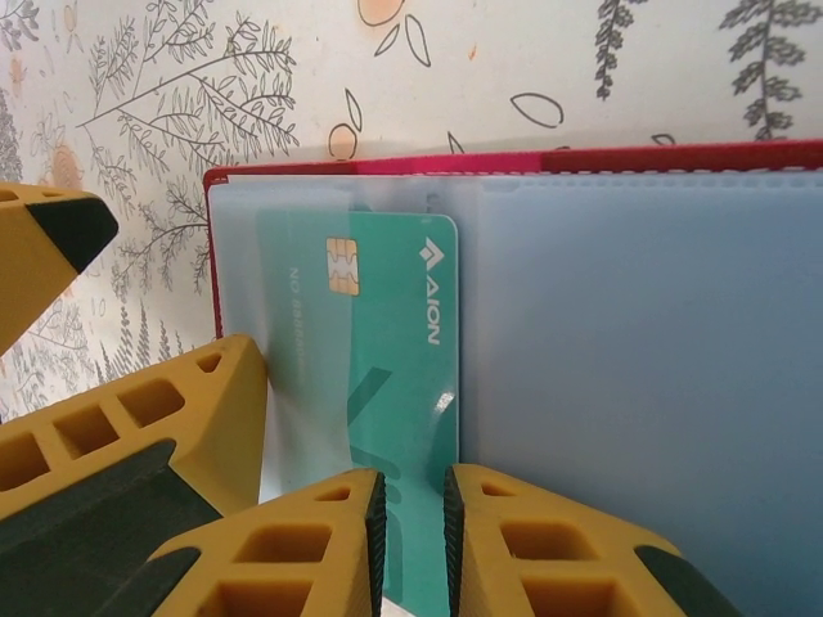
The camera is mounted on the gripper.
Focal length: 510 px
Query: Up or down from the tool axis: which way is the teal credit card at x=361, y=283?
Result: up
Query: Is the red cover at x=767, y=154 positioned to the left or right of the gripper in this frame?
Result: right
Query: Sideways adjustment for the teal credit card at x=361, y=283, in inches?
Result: left: 0.4 inches
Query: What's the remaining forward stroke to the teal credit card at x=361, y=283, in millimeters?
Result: about 24 millimeters
